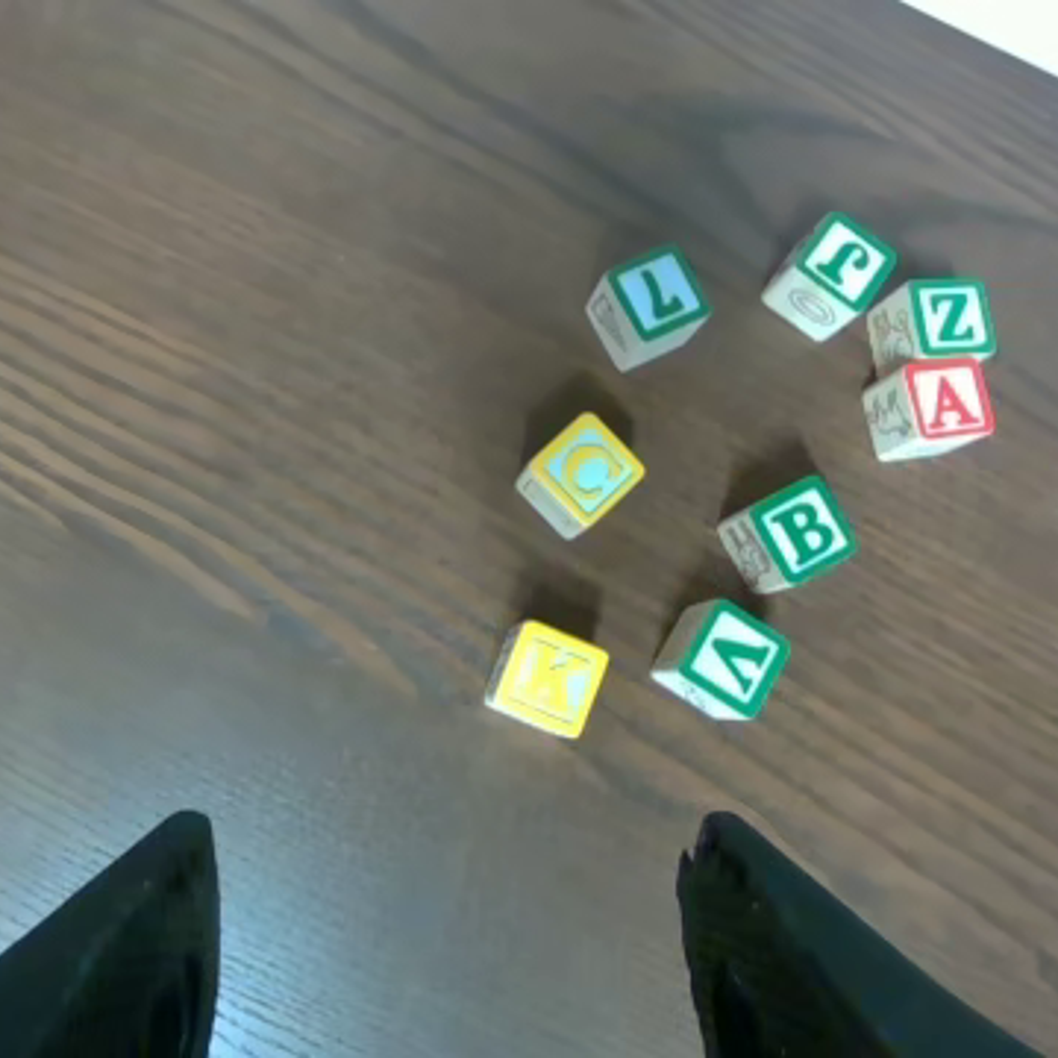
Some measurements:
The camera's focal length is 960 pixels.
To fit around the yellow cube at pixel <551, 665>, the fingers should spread 3.2 centimetres.
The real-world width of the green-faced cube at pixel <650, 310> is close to 3.8 centimetres.
